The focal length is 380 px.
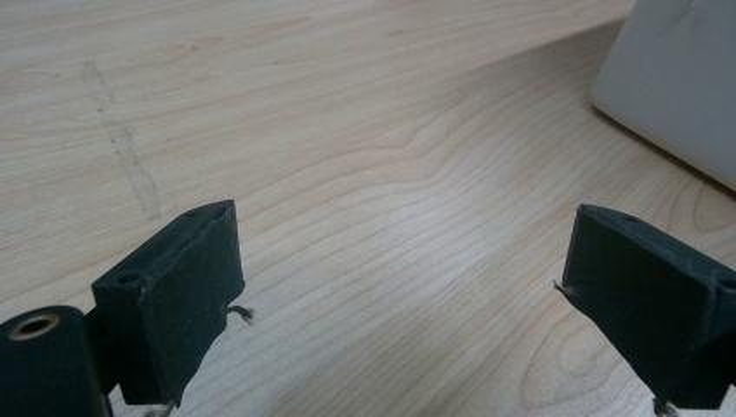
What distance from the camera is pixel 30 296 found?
13.5cm

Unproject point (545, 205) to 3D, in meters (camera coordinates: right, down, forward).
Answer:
(0.084, -0.001, 0.177)

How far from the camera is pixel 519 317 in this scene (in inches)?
5.47

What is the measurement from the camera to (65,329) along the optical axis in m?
0.06

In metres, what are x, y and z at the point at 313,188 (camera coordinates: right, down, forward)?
(-0.026, -0.009, 0.176)

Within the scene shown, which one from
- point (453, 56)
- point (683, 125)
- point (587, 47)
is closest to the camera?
point (683, 125)

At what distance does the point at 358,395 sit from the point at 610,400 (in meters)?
0.08

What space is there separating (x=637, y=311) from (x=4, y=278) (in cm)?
19.9

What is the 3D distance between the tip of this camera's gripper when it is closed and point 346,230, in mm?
51

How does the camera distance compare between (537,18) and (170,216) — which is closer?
(170,216)

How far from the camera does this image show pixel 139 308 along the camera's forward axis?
0.06 meters

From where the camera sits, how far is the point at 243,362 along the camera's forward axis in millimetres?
124

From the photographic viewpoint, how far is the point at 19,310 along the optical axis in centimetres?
13.1

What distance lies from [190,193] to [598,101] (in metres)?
0.23

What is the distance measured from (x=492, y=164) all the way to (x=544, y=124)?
54mm

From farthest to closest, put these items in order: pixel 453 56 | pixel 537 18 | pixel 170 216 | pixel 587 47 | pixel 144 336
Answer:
pixel 537 18
pixel 587 47
pixel 453 56
pixel 170 216
pixel 144 336

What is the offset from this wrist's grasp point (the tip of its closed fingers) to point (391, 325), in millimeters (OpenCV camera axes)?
(-1, 34, 21)

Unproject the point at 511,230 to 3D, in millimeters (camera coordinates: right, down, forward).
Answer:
(63, 9, 166)

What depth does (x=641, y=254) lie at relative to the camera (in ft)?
0.24

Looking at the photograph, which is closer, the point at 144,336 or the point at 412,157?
the point at 144,336

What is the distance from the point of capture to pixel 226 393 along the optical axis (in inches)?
4.61

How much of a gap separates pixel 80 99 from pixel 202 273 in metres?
0.20

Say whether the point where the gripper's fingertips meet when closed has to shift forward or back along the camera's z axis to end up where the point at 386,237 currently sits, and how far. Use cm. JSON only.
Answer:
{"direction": "forward", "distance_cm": 4.6}

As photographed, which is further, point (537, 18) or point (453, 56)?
point (537, 18)

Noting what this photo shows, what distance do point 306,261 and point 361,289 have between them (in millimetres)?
25

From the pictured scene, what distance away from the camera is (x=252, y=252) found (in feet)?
0.50

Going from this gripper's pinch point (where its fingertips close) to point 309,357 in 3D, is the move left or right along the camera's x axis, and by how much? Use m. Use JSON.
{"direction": "left", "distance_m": 0.029}
